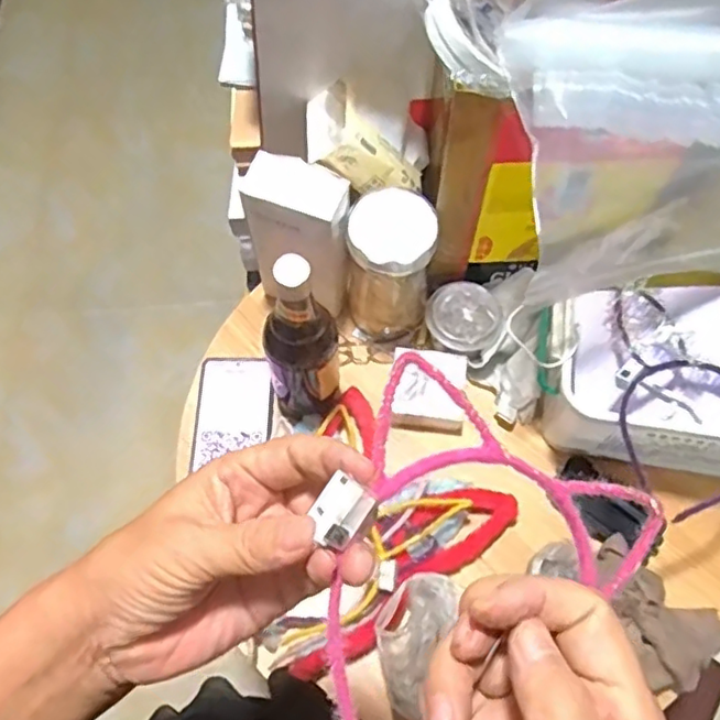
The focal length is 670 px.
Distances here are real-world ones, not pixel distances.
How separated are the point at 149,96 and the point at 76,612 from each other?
1851 mm

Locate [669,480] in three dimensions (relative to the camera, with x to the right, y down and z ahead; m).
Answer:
(0.311, 0.121, 0.674)

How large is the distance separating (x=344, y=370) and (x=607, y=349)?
265 mm

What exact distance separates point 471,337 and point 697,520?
28.3 centimetres

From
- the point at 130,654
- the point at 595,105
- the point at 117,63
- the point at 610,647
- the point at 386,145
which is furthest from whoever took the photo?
the point at 117,63

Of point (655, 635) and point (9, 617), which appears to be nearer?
point (9, 617)

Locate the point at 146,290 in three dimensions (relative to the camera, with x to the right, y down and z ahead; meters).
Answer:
(-0.480, -0.157, 1.512)

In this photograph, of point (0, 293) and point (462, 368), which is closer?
point (462, 368)

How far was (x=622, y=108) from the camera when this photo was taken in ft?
1.582

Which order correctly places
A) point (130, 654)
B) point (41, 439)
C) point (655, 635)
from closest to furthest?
point (130, 654) < point (655, 635) < point (41, 439)

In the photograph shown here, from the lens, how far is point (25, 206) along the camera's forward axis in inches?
69.82

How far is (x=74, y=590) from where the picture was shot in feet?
0.887

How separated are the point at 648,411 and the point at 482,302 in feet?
0.645

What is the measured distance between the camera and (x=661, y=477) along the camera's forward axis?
2.236 feet

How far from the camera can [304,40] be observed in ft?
2.007

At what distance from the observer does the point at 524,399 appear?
0.699 m

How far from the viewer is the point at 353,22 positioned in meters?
0.597

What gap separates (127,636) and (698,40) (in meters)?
0.550

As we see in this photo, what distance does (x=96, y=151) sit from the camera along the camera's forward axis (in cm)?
182.5

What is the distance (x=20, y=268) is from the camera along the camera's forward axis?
1502 millimetres

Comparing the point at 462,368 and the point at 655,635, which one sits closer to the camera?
the point at 655,635

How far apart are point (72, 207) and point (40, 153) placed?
188 mm

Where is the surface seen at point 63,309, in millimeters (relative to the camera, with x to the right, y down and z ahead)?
(-645, -109, 1460)
